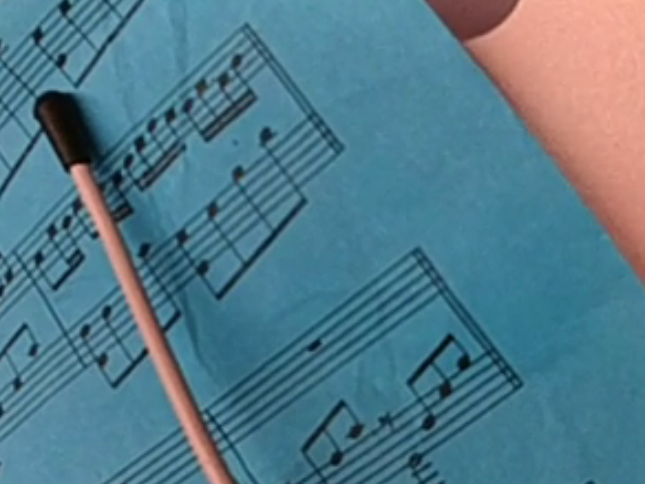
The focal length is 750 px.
Give me the depth of pixel (x=129, y=244). Use inches. Round it.
Answer:
4
Guess how far pixel (x=626, y=202) is from the lens. Use inches. Round it.
Answer:
4
depth of pixel (x=175, y=69)
Use inches. Round it.
Answer:
4
Let me know the depth of pixel (x=316, y=237). Use inches. Round it.
Answer:
4
For this image, determine the depth of pixel (x=540, y=204). Use inches. Round it.
Answer:
4
More than 1 in between the camera and pixel (x=617, y=76)? Reply YES or NO.
Answer:
YES
How far is pixel (x=372, y=469) from where the picture was taken in inches? Round it.
Answer:
4
